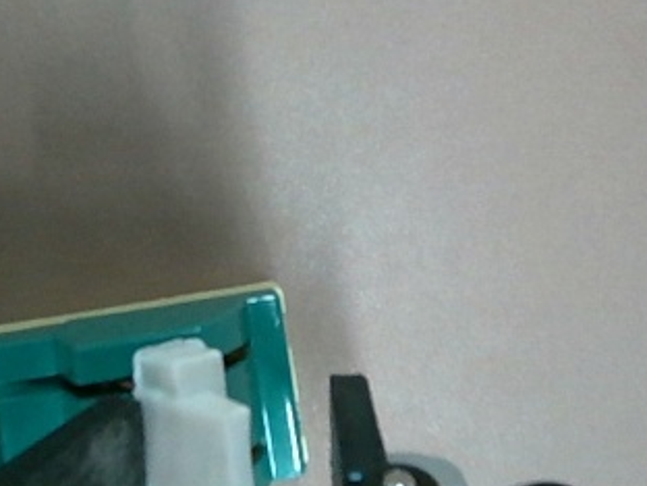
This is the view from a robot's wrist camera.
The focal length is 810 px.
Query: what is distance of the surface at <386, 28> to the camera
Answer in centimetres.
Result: 21.5
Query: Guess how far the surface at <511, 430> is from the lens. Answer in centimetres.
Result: 22.7
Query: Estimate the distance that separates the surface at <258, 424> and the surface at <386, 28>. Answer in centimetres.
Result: 10.8
